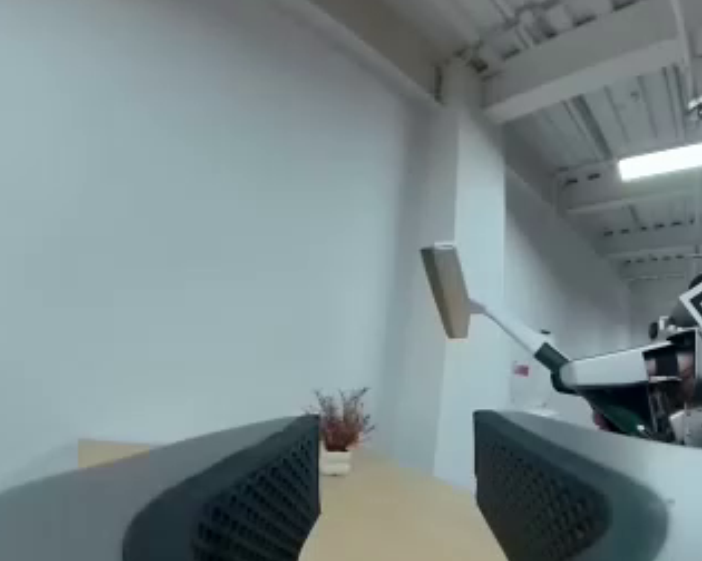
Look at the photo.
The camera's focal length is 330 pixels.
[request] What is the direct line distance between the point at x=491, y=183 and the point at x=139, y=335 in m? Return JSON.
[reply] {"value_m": 2.02}
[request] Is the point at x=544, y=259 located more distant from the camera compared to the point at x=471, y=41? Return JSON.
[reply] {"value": true}
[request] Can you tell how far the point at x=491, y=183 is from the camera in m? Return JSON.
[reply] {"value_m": 1.98}
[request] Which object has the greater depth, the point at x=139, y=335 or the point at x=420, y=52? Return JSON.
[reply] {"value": "point at x=420, y=52"}
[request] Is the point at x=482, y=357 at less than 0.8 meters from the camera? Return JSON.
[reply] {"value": false}
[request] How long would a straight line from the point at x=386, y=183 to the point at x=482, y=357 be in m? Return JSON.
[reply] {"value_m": 1.09}
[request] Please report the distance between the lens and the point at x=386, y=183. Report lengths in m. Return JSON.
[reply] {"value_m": 1.76}
